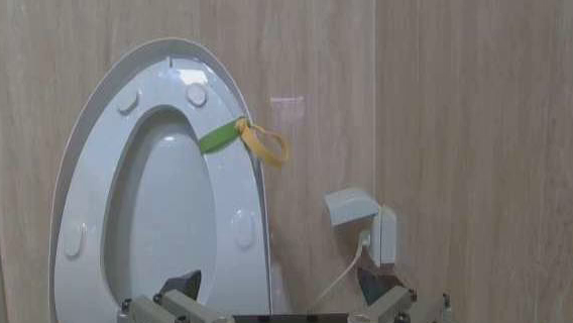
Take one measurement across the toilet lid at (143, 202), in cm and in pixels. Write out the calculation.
Actual size ≈ 36.3 cm
Edge pixels: (53, 207), (263, 197)
Apparent size = √((263 - 53)² + (207 - 197)²) = 210 px
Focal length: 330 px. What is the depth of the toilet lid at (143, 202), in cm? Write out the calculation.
Depth = focal length · actual size / apparent size = 330 · 36.3 / 210 = 57.0 cm
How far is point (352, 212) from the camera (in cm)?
73.9
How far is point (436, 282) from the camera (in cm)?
58.2
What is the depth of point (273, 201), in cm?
88.2
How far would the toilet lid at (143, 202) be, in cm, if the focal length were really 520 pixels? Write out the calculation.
Depth = focal length · actual size / apparent size = 520 · 36.3 / 210 = 89.9 cm
